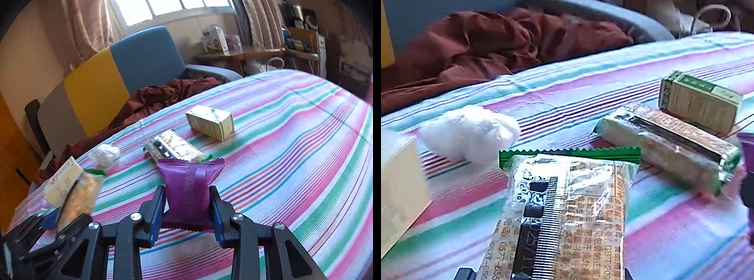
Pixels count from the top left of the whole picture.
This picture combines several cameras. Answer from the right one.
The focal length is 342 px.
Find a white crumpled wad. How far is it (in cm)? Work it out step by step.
Pixel: (470, 130)
Edges: (459, 160), (478, 105)
Span in the image = √((478 − 459)² + (160 − 105)²) = 58 px
Actual span ≈ 4.1 cm
Depth = focal length × actual span ÷ span in the image = 342 × 4.1 ÷ 58 = 24.2 cm
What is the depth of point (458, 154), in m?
0.231
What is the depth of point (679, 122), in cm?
24.2
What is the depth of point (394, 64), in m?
0.429
